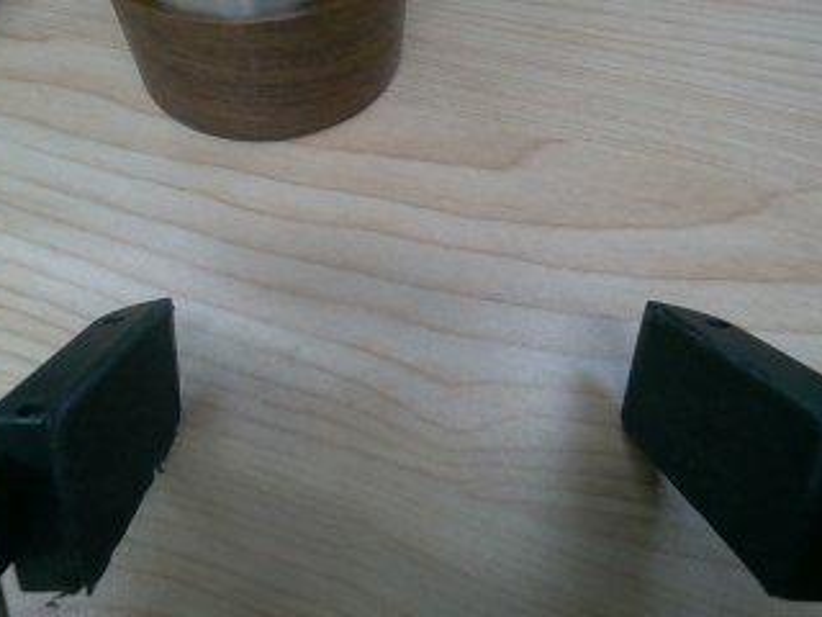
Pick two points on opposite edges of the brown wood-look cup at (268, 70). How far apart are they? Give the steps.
True size ≈ 6.0 cm
Edge pixels: (139, 70), (394, 70)
Size in the image = 394 − 139 = 255 px
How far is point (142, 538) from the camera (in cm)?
9.3
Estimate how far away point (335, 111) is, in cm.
13.1
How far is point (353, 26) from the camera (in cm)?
11.5
